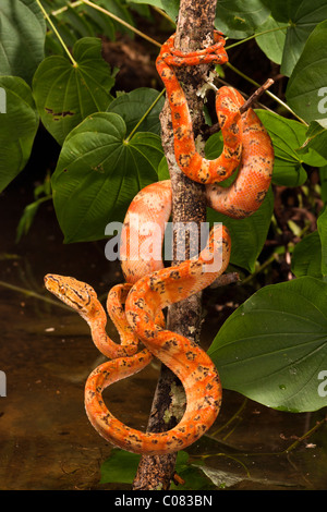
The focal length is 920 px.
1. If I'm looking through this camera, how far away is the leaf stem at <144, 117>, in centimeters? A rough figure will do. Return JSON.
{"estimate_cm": 103}
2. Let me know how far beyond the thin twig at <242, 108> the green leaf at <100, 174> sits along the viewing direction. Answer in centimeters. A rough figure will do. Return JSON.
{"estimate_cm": 18}
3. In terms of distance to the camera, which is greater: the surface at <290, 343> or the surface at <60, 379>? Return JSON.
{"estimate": "surface at <60, 379>"}
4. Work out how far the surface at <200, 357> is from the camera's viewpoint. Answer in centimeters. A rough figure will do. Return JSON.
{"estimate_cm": 90}
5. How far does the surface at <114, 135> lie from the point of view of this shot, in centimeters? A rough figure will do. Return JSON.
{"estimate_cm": 103}
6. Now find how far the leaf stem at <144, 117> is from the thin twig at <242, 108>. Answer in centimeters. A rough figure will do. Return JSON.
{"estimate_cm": 20}
